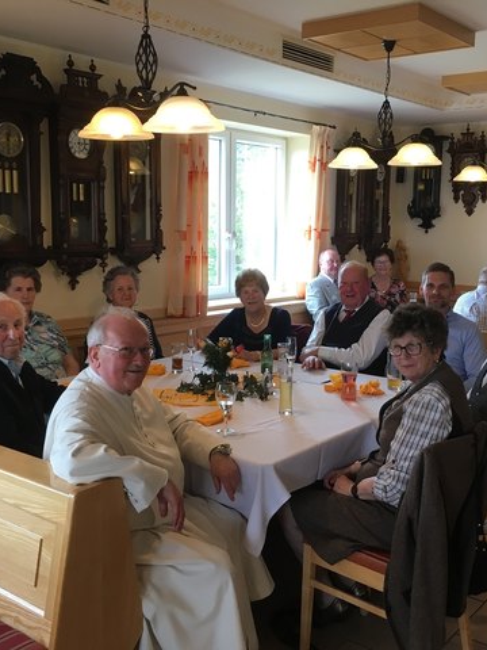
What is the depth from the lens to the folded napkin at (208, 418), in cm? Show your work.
Opposite edges: (194, 420), (221, 409)
Physical span across the view ≈ 10.6 cm
Apparent span = sqrt((221 - 194)^2 + (420 - 409)^2) = 29 px
Focal length ≈ 700 px
Depth = focal length * physical span / apparent span = 700 * 10.6 / 29 = 255.9 cm
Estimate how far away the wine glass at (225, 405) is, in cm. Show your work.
Opposite edges: (225, 380), (225, 436)
Physical span across the view ≈ 21.4 cm
Apparent span = 436 - 380 = 56 px
Depth = focal length * physical span / apparent span = 700 * 21.4 / 56 = 267.5 cm
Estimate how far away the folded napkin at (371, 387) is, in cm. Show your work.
Opposite edges: (358, 390), (383, 390)
Physical span across the view ≈ 11.0 cm
Apparent span = 383 - 358 = 25 px
Depth = focal length * physical span / apparent span = 700 * 11.0 / 25 = 308.0 cm
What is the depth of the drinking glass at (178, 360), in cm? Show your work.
Opposite edges: (181, 344), (175, 373)
Physical span across the view ≈ 14.8 cm
Apparent span = sqrt((181 - 175)^2 + (373 - 344)^2) = 30 px
Depth = focal length * physical span / apparent span = 700 * 14.8 / 30 = 345.3 cm
